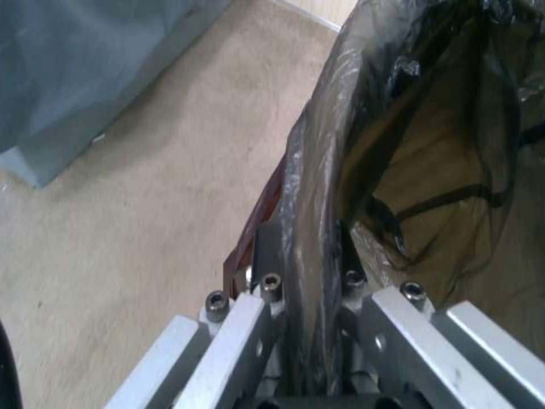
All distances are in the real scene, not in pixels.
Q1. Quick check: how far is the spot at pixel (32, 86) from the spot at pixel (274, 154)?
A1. 37.8 cm

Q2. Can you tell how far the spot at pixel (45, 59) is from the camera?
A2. 29.3 cm

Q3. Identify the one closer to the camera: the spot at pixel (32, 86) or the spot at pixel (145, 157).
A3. the spot at pixel (32, 86)

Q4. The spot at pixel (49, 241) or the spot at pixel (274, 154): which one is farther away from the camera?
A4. the spot at pixel (274, 154)

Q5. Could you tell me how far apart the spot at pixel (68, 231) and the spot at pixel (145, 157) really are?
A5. 15.1 cm

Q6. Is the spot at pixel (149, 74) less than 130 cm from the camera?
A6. yes

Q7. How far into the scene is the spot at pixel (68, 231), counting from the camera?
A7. 40.7 cm

